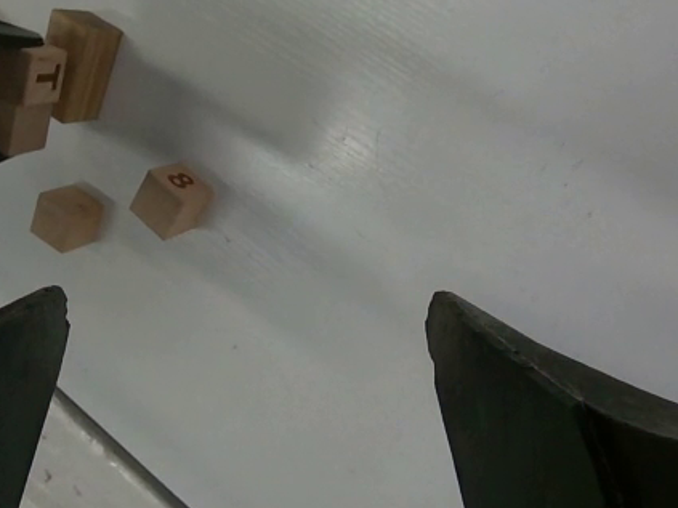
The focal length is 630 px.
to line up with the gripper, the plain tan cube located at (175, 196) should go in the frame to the right.
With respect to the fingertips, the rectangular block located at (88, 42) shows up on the left side of the frame.
